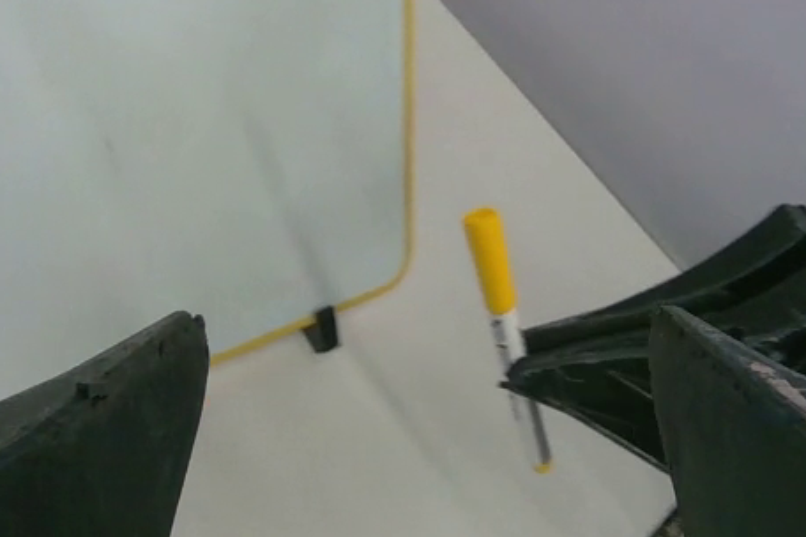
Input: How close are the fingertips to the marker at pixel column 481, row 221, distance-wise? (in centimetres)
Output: 10.2 centimetres
